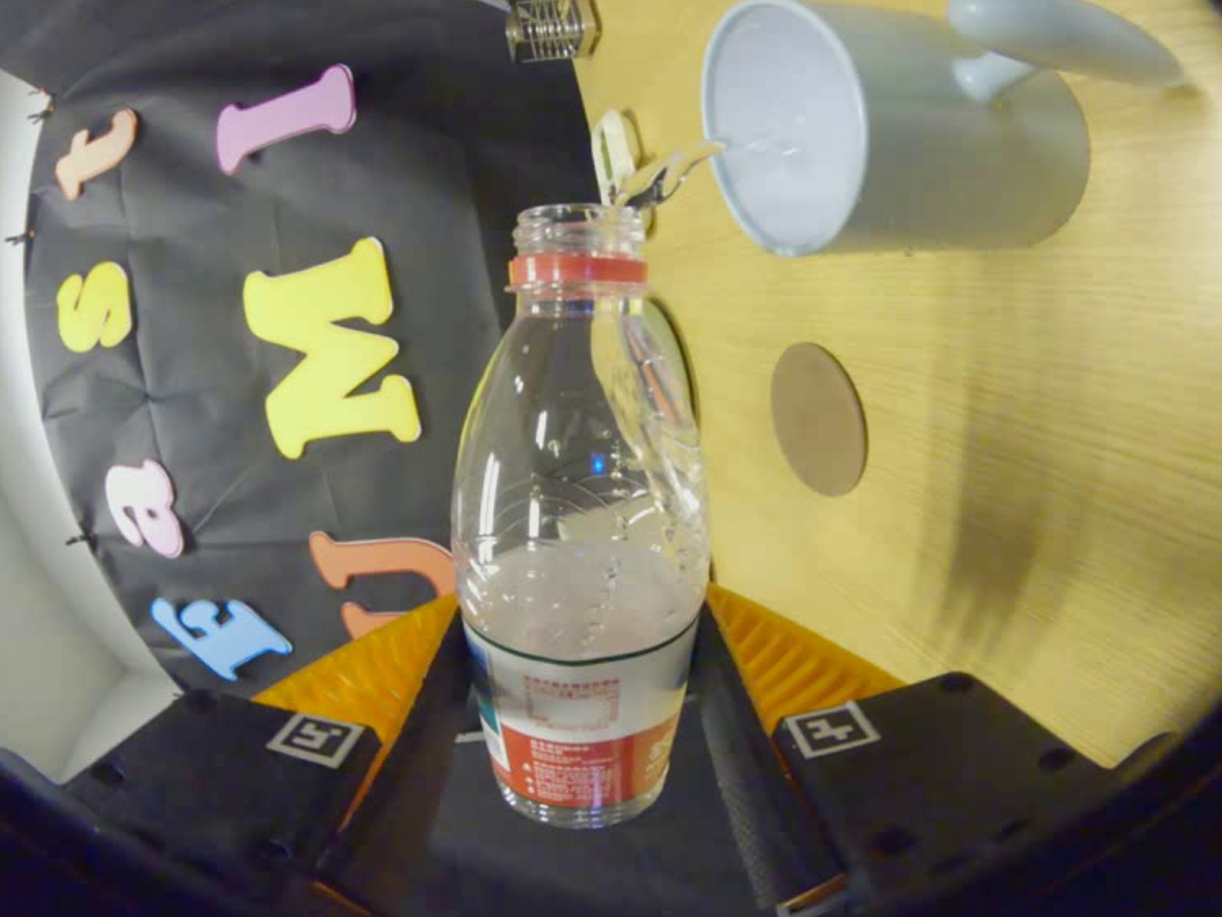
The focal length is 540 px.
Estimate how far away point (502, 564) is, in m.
0.103
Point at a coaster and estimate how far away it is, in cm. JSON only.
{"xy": [820, 419], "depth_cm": 33.8}
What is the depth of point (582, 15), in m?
0.490
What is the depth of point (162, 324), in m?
0.782
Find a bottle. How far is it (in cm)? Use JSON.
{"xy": [582, 509], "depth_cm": 10.2}
